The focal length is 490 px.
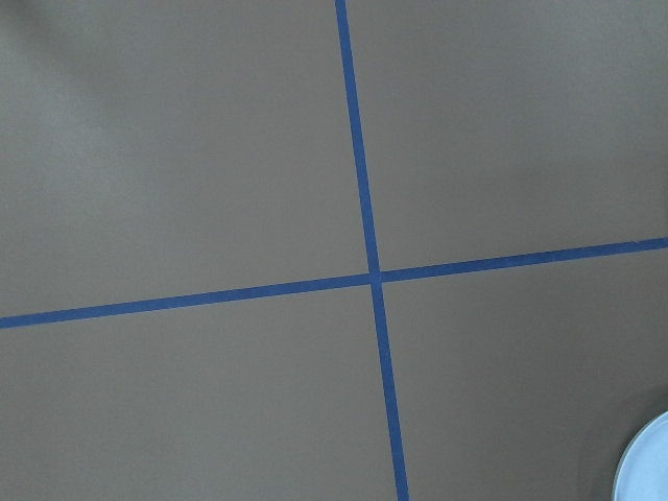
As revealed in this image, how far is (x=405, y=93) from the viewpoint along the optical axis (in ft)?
1.50

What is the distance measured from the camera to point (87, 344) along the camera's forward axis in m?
0.44

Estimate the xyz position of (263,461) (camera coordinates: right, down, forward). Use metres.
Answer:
(-0.062, 0.181, 0.422)

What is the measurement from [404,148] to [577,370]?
24.8 centimetres

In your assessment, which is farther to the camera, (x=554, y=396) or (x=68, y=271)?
(x=68, y=271)

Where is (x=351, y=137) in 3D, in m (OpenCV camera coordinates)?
(0.016, -0.109, 0.455)

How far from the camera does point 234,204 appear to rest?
452 mm

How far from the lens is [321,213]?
447mm

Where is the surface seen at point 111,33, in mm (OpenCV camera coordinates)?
(-221, -218, 480)

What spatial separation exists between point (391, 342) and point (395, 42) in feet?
0.93

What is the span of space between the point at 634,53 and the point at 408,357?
13.94 inches

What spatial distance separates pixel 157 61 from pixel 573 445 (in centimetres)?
51.9

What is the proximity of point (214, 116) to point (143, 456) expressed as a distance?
31.7 cm

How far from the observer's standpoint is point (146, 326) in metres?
0.44

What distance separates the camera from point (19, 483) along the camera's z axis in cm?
42.9

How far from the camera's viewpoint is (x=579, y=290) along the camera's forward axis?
0.43 metres

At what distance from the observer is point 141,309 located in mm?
443

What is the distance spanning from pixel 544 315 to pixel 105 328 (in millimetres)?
393

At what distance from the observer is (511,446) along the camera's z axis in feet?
1.36
